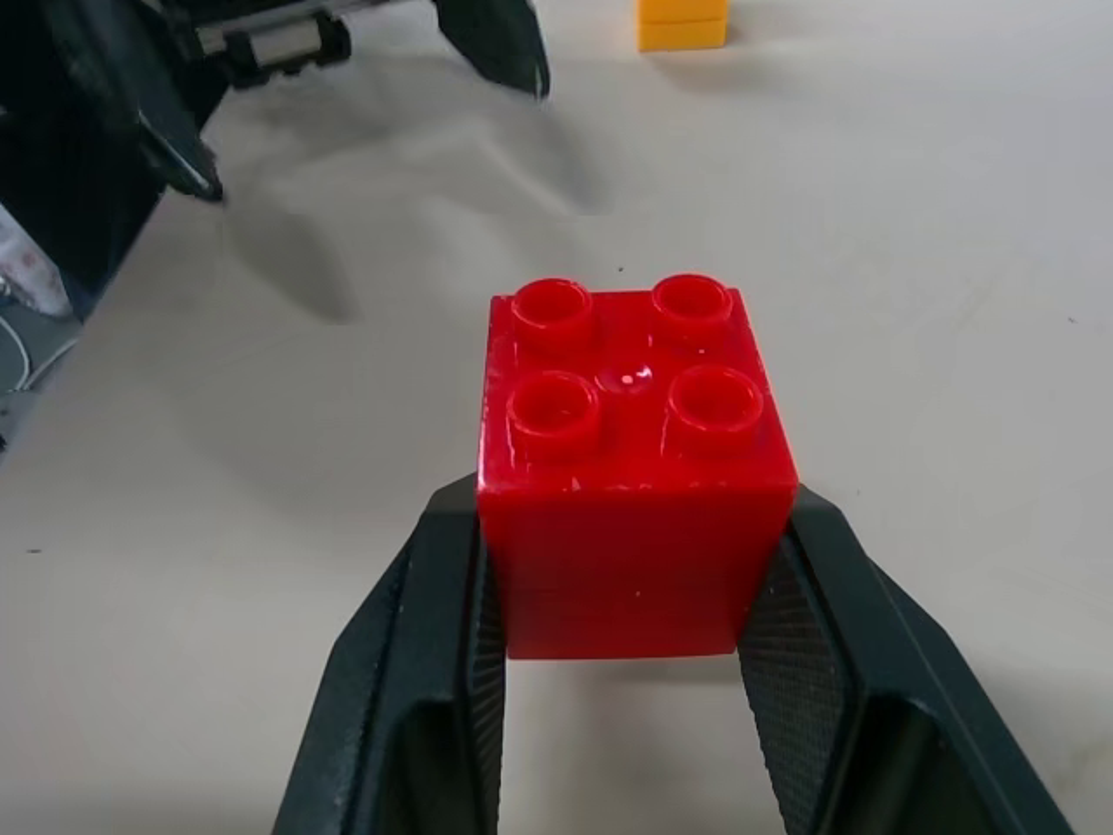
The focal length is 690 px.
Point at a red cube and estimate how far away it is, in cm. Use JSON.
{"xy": [639, 474], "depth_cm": 6.8}
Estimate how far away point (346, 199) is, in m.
0.20
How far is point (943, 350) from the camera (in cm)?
15.3
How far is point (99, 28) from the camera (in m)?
0.14
